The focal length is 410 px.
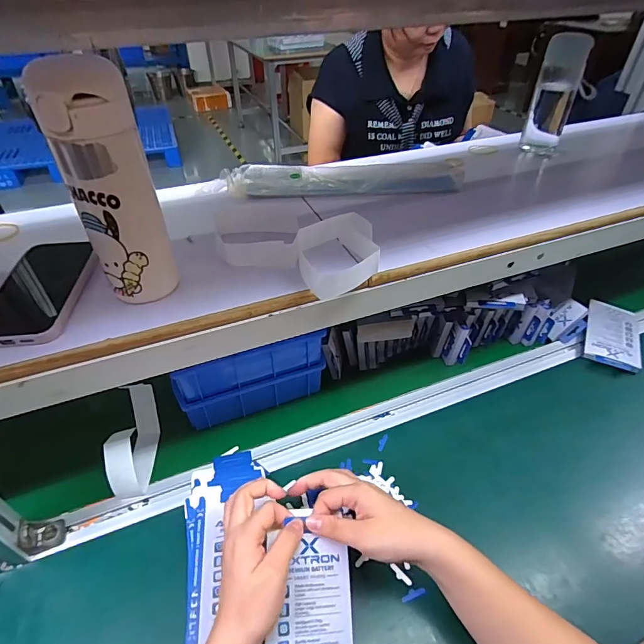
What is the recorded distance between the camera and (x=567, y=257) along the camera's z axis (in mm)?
541

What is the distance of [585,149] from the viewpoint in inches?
37.13

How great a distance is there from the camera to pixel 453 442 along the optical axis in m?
0.547

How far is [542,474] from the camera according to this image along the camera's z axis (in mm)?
523

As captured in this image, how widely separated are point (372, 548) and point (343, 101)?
3.187 feet

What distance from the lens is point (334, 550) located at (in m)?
0.389

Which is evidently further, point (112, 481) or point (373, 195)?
point (373, 195)

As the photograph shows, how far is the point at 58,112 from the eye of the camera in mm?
268

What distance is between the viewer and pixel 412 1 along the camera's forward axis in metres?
0.279

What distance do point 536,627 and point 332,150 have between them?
98.3cm

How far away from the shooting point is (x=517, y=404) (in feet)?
1.956

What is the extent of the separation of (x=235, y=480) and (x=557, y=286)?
61.2 centimetres

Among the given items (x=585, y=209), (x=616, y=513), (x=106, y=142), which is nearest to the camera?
(x=106, y=142)

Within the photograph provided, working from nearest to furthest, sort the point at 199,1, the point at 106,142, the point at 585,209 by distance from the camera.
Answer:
1. the point at 199,1
2. the point at 106,142
3. the point at 585,209

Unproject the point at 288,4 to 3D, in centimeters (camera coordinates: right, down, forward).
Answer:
(-2.1, -19.6, 25.4)

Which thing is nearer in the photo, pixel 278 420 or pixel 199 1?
pixel 199 1

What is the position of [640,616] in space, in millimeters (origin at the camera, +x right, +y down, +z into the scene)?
(311, 288, 401)

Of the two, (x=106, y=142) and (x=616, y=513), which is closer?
(x=106, y=142)

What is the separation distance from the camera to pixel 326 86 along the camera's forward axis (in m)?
1.002

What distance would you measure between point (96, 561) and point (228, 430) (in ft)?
0.688

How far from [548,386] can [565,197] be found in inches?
24.50

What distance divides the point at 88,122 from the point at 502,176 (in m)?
0.665

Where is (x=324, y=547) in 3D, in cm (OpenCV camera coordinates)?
(0.2, 21.3, 38.8)
